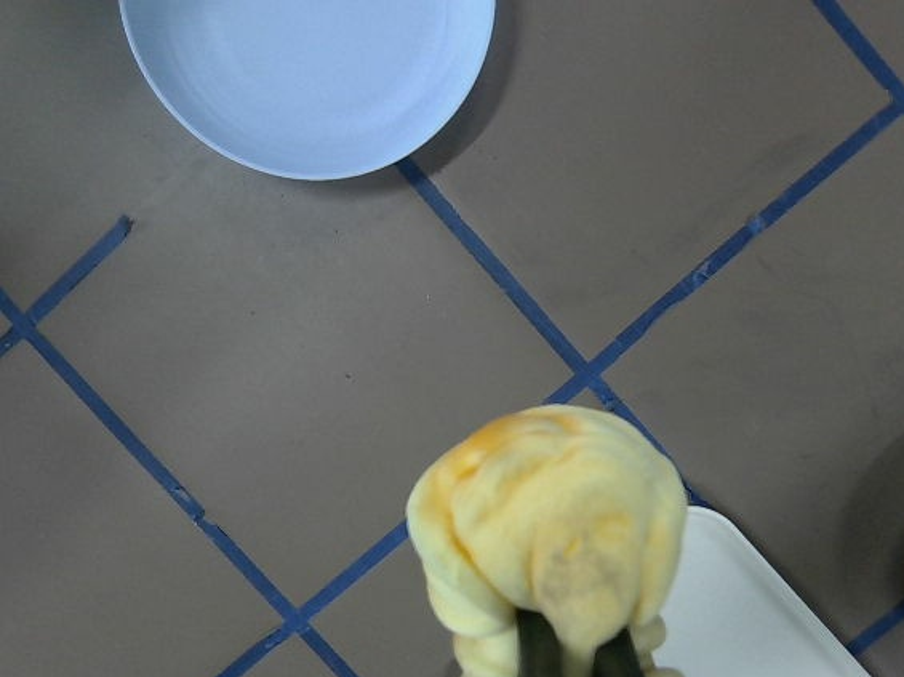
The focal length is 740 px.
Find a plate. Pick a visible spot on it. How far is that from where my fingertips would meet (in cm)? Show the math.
Where the fingertips would meet: at (569, 652), depth ≈ 16.0 cm
Plate: at (304, 88), depth ≈ 43.0 cm
Forward = object depth - fingertip depth = 43.0 - 16.0 = 27.0 cm
Right of the fingertips ≈ -13.3 cm
Down from the fingertips ≈ -22.9 cm
Total distance = sqrt(forward^2 + right^2 + down^2) = sqrt(27.0^2 + (-13.3)^2 + (-22.9)^2) = 37.8 cm
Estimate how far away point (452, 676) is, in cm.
46.9
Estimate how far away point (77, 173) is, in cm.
44.1
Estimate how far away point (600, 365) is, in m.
0.445
